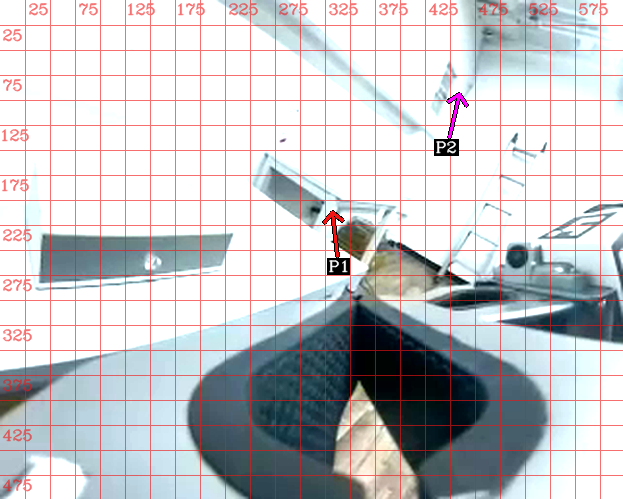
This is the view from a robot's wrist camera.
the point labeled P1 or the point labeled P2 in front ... the point labeled P1
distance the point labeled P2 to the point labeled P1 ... 2.47 metres
